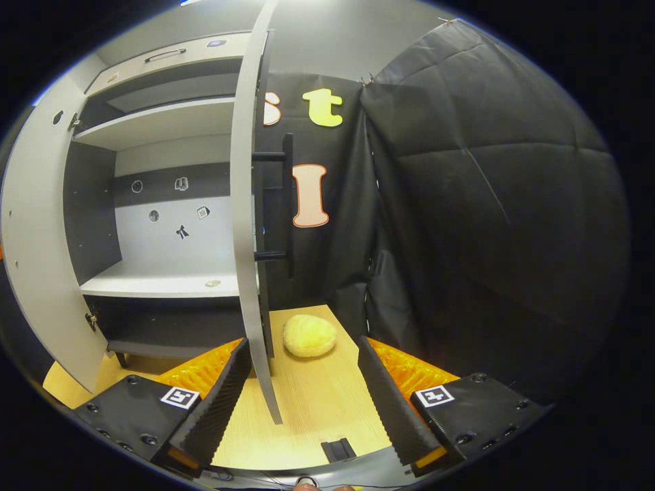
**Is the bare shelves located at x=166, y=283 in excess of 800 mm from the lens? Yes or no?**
No

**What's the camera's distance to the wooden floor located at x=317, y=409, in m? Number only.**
0.335

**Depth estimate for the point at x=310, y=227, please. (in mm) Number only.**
842

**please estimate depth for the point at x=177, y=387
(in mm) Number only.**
61

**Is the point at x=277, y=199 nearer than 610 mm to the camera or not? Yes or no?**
No

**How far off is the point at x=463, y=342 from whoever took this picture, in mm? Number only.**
494

